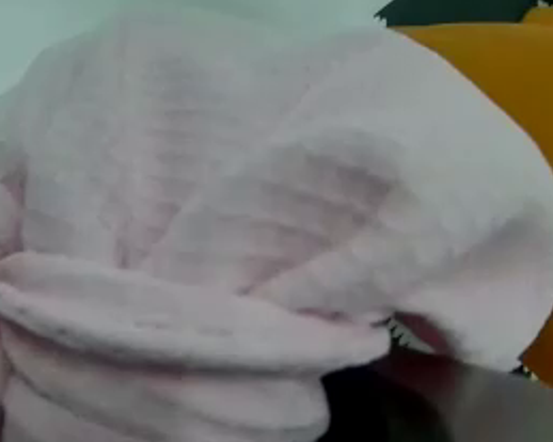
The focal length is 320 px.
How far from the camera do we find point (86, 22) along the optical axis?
439 mm

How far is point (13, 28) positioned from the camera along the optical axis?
388mm

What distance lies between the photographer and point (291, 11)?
57.4cm

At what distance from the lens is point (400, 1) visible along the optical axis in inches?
24.00
